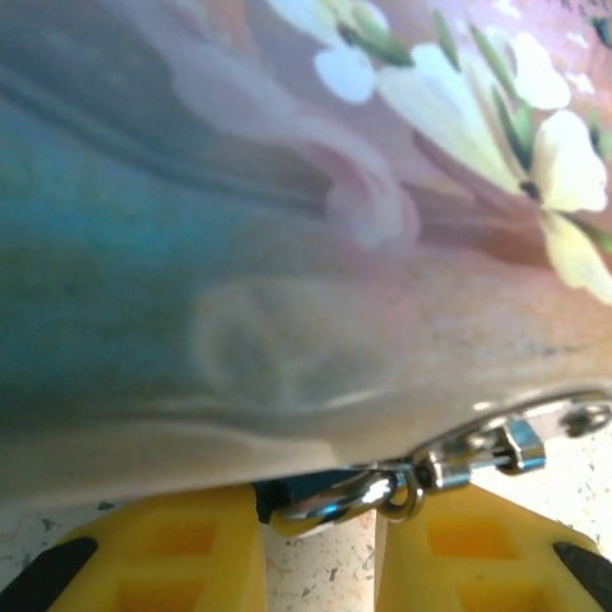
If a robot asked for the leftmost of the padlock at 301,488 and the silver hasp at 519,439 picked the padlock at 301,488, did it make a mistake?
no
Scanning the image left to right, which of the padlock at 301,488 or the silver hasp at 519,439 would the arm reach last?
the silver hasp
